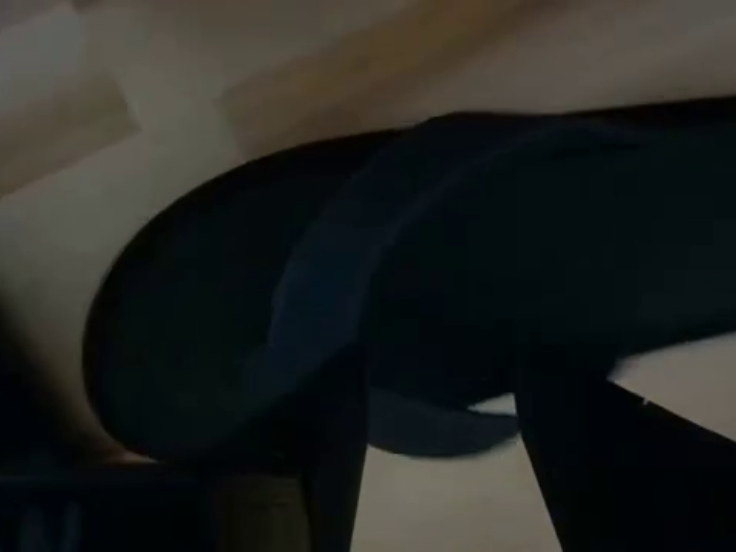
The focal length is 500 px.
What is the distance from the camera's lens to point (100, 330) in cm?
18.6

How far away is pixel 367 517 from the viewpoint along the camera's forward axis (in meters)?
0.220

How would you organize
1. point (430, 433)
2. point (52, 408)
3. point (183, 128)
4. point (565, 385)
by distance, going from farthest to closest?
1. point (52, 408)
2. point (183, 128)
3. point (430, 433)
4. point (565, 385)

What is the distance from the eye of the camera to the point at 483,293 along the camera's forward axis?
16.8 cm

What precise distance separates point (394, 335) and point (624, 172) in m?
0.095

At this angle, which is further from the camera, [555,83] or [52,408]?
[52,408]

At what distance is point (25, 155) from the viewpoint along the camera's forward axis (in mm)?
183

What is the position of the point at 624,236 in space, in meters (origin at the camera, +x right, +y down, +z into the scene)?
(0.090, -0.014, 0.168)

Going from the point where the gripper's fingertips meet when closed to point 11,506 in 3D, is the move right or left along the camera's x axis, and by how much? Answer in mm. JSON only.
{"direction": "left", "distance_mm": 42}

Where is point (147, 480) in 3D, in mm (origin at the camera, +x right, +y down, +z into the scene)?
(-15, 14, 36)

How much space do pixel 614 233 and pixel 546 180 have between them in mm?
33

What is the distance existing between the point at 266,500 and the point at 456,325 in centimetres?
13.0

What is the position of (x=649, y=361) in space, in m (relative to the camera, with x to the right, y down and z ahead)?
(0.119, 0.036, 0.202)

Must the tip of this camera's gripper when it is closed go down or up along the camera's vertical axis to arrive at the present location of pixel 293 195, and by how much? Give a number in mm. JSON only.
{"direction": "up", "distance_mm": 47}

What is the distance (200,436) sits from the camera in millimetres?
196

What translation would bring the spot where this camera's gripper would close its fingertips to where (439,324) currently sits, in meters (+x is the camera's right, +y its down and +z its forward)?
(0.008, -0.004, 0.060)

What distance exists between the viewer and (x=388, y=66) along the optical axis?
17.5cm

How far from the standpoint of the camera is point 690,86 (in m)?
0.176

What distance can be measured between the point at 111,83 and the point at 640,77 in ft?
0.618

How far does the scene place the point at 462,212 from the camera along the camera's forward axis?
16.0 cm

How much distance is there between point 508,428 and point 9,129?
0.200 m

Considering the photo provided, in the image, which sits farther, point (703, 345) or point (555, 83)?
point (703, 345)

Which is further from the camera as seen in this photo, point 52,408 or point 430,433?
point 52,408

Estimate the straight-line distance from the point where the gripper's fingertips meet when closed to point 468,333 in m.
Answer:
0.064

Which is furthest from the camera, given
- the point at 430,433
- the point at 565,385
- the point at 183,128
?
the point at 183,128

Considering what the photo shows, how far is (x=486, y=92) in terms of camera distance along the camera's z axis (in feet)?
0.581

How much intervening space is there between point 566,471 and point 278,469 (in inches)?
1.90
